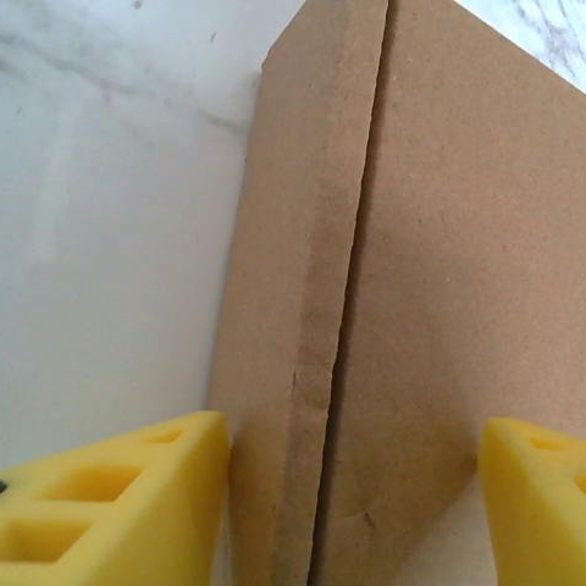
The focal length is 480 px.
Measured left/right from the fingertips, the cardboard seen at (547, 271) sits five centimetres to the right.
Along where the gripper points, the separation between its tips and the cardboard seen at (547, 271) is four centimetres.
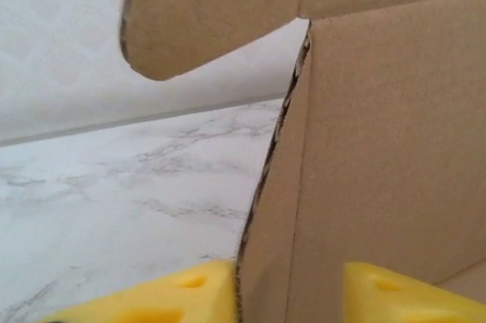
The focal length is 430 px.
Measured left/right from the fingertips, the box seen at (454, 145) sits six centimetres to the right.
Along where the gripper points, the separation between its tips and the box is seven centimetres.
